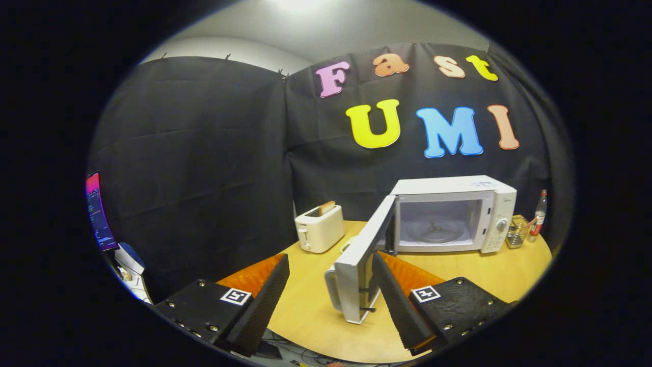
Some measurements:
point <293, 126> camera range - 1.066 metres
closest to lens, point <285, 200> or point <303, 215> - point <303, 215>
greater camera distance (point <195, 171>, point <420, 299>) - point <195, 171>
depth at point <359, 156> - 0.931 metres
viewer distance to point <455, 125> - 0.626 metres
distance point <195, 171> to point <420, 299> - 0.891 metres
true distance point <303, 215> to point <455, 125> - 0.906 metres
